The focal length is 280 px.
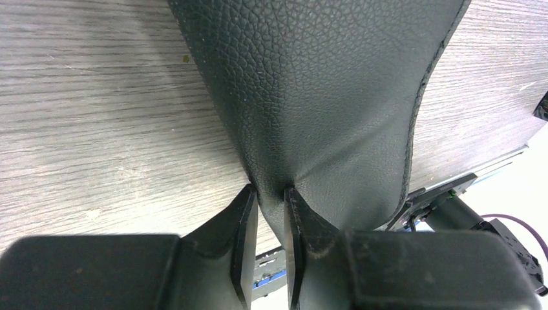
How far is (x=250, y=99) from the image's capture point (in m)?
0.103

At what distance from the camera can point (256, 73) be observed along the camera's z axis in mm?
96

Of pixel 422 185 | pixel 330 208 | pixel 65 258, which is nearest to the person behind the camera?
pixel 65 258

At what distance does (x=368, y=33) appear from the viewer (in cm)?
10.4

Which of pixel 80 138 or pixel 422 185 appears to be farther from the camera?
pixel 422 185

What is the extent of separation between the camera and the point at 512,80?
0.878 ft

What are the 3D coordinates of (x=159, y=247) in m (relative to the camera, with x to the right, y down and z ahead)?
(-0.014, 0.011, 0.033)

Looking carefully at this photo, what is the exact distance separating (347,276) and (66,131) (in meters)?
0.102

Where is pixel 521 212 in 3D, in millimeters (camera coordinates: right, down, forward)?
(539, 125, 602)

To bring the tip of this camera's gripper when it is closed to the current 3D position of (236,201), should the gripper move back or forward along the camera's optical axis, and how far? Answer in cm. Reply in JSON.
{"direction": "back", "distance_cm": 3.6}

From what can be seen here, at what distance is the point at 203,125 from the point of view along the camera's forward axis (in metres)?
0.121

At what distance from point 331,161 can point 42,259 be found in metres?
0.126

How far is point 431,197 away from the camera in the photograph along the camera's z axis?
1.314ft

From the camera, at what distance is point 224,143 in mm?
135

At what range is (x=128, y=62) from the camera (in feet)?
0.291

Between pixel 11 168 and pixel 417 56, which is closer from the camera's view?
pixel 11 168

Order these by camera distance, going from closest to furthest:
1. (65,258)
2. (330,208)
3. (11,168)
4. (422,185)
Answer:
(65,258)
(11,168)
(330,208)
(422,185)

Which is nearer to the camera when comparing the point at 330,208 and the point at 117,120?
the point at 117,120

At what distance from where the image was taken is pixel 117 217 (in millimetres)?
133

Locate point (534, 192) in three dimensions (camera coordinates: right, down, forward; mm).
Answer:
(546, 76, 578)

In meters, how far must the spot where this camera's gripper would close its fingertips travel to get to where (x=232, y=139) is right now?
0.041

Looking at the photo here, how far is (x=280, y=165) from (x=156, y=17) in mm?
77

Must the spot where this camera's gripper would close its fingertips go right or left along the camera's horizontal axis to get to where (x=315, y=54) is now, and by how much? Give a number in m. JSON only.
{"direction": "right", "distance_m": 0.018}

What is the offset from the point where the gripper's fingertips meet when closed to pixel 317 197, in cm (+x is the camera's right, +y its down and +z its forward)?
(2.7, 0.5, 0.6)

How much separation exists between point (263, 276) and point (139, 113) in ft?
0.795

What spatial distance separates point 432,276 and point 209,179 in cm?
12.7
